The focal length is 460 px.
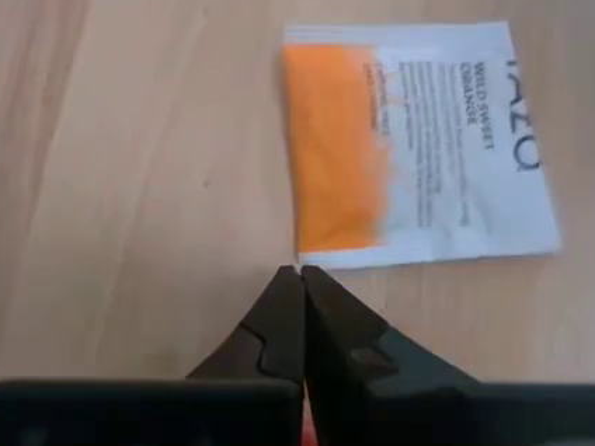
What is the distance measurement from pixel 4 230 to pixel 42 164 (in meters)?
0.018

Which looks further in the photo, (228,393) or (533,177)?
(533,177)

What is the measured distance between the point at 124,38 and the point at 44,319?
0.073 m

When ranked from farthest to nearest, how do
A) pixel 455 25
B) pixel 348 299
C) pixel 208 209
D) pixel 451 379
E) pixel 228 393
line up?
pixel 455 25 → pixel 208 209 → pixel 348 299 → pixel 451 379 → pixel 228 393

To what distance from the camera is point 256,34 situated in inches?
5.02

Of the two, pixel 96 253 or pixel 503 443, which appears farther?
pixel 96 253

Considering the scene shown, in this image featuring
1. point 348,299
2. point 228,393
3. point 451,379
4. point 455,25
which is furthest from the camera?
point 455,25

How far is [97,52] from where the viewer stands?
0.112m

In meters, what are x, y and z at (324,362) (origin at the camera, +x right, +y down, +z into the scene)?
(0.004, 0.024, 0.079)

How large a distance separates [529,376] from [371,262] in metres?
0.060

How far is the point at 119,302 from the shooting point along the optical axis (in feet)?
0.348

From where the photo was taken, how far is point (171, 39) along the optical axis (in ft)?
0.391

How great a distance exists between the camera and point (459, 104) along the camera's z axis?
0.146 m

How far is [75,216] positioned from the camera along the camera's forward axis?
105 mm

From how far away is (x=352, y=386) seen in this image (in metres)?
0.065

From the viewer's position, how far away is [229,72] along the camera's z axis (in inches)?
4.85

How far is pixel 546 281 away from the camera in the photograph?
149 mm

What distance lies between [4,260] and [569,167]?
0.552 feet

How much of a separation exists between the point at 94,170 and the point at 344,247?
6.8 cm

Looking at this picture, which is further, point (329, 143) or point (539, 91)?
point (539, 91)

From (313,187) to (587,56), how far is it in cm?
11.4

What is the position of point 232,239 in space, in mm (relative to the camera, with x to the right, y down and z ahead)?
(-17, 4, 117)

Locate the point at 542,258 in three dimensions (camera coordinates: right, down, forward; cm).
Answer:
(7.5, 1.1, 14.9)
